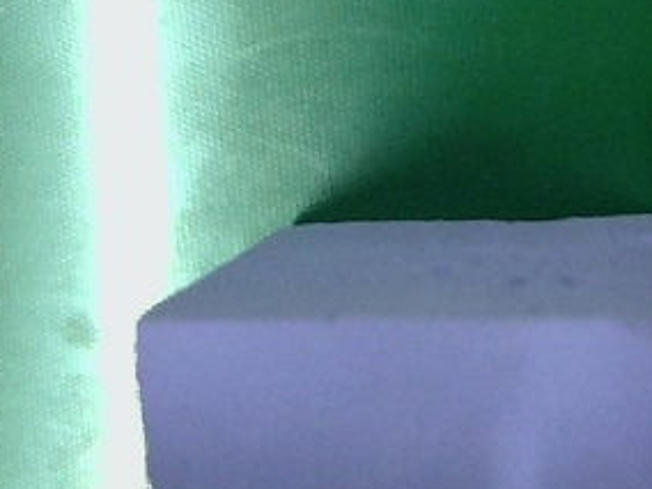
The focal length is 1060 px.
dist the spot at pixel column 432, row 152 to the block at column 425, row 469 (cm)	5.9
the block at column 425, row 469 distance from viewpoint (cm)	11.5
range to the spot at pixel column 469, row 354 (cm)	11.2
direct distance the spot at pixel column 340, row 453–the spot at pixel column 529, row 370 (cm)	2.3
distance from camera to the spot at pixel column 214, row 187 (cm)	17.0
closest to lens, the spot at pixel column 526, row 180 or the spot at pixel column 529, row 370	spot at pixel column 529, row 370
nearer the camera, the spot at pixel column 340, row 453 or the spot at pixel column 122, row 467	spot at pixel column 340, row 453
